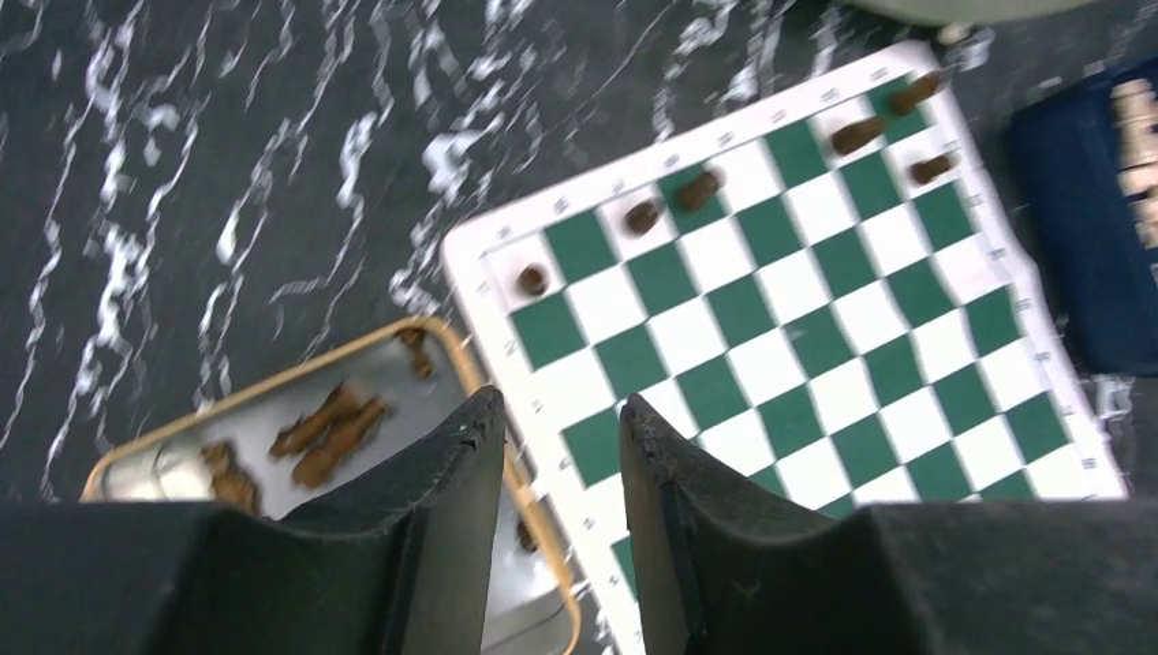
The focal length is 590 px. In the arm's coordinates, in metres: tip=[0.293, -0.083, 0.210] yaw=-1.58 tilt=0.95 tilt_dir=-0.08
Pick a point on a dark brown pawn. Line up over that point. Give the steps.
Dark brown pawn: at (858, 133)
Going straight down, the gripper lands at: (527, 386)
Gap right in the picture ~ 0.188 m
Gap up in the picture ~ 0.148 m
Picture right, in the arm's axes = (cos(yaw), sin(yaw)) = (cos(-1.58), sin(-1.58)) = (-0.009, -1.000)
Picture up, in the arm's axes = (-sin(yaw), cos(yaw)) = (1.000, -0.009)
Move = gap right * picture right + gap up * picture up = 0.188 * (-0.009, -1.000) + 0.148 * (1.000, -0.009) = (0.146, -0.189) m
New position = tip + move = (0.293, -0.083) + (0.146, -0.189) = (0.439, -0.272) m
Distance to move = sqrt(0.146**2 + (-0.189)**2) = 0.239 m
Lined up before moving (within 0.02 m)? 0.239 >= 0.02, so no
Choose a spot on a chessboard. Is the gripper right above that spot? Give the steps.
Chessboard: at (773, 279)
Going straight down, the gripper lands at: (527, 386)
Gap right in the picture ~ 0.148 m
Gap up in the picture ~ 0.065 m
Picture right, in the arm's axes = (cos(yaw), sin(yaw)) = (cos(-1.58), sin(-1.58)) = (-0.009, -1.000)
Picture up, in the arm's axes = (-sin(yaw), cos(yaw)) = (1.000, -0.009)
Move = gap right * picture right + gap up * picture up = 0.148 * (-0.009, -1.000) + 0.065 * (1.000, -0.009) = (0.064, -0.149) m
New position = tip + move = (0.293, -0.083) + (0.064, -0.149) = (0.357, -0.232) m
Distance to move = sqrt(0.064**2 + (-0.149)**2) = 0.162 m
Lined up (within 0.02 m)? 0.162 >= 0.02, so no
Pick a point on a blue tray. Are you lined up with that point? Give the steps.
Blue tray: at (1063, 133)
Going straight down, the gripper lands at: (527, 386)
Gap right in the picture ~ 0.309 m
Gap up in the picture ~ 0.149 m
Picture right, in the arm's axes = (cos(yaw), sin(yaw)) = (cos(-1.58), sin(-1.58)) = (-0.009, -1.000)
Picture up, in the arm's axes = (-sin(yaw), cos(yaw)) = (1.000, -0.009)
Move = gap right * picture right + gap up * picture up = 0.309 * (-0.009, -1.000) + 0.149 * (1.000, -0.009) = (0.146, -0.310) m
New position = tip + move = (0.293, -0.083) + (0.146, -0.310) = (0.439, -0.393) m
Distance to move = sqrt(0.146**2 + (-0.310)**2) = 0.343 m
Lined up (within 0.02 m)? 0.343 >= 0.02, so no
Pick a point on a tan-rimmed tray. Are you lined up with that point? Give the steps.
Tan-rimmed tray: at (154, 470)
Going straight down, the gripper lands at: (527, 386)
Gap right in the picture ~ -0.199 m
Gap up in the picture ~ -0.046 m
Picture right, in the arm's axes = (cos(yaw), sin(yaw)) = (cos(-1.58), sin(-1.58)) = (-0.009, -1.000)
Picture up, in the arm's axes = (-sin(yaw), cos(yaw)) = (1.000, -0.009)
Move = gap right * picture right + gap up * picture up = -0.199 * (-0.009, -1.000) + (-0.046) * (1.000, -0.009) = (-0.044, 0.199) m
New position = tip + move = (0.293, -0.083) + (-0.044, 0.199) = (0.249, 0.116) m
Distance to move = sqrt((-0.044)**2 + 0.199**2) = 0.204 m
Lined up (within 0.02 m)? 0.204 >= 0.02, so no
